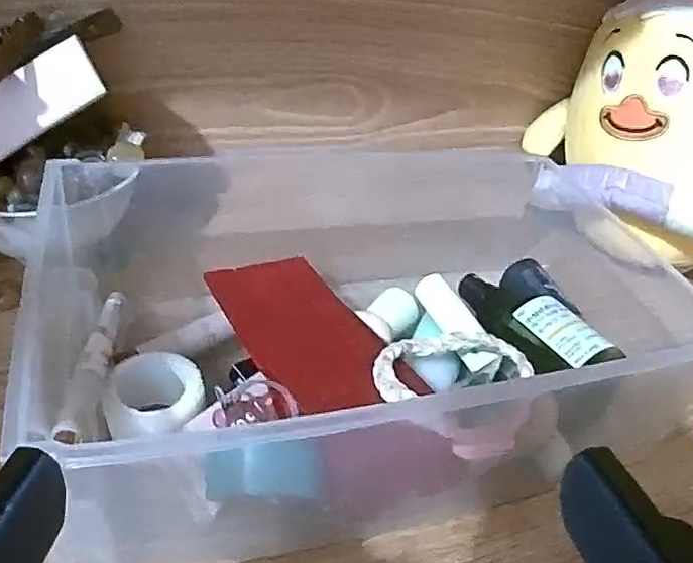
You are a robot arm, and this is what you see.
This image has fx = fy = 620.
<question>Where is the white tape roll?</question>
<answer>The white tape roll is in the clear plastic bin.</answer>
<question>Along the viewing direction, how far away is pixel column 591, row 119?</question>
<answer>About 37.0 cm.</answer>
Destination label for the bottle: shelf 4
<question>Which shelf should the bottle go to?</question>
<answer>The bottle should go to shelf 4.</answer>
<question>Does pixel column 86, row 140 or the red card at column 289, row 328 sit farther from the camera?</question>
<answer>Pixel column 86, row 140.</answer>
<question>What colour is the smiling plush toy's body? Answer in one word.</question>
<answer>Yellow</answer>
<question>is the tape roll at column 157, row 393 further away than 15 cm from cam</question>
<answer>Yes.</answer>
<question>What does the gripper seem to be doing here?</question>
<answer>It seems to be reaching toward a container of small items, perhaps to pick something up or put something in.</answer>
